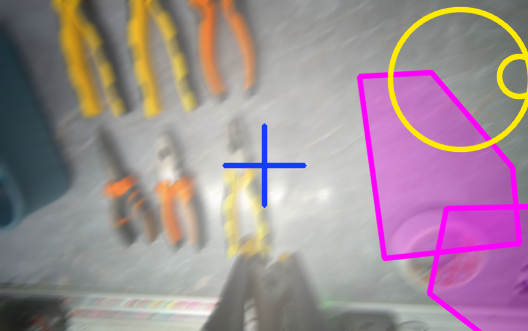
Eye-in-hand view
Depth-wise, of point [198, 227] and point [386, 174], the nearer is point [386, 174].
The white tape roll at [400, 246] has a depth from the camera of 22.9 cm.
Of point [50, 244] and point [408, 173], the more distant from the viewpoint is point [50, 244].
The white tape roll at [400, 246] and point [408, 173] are 8.5 cm apart.
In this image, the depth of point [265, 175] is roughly 24.0 cm.
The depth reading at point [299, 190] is 24.0 cm.
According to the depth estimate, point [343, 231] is 25.0 cm from the camera.
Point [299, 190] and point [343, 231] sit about 8.2 cm from each other.
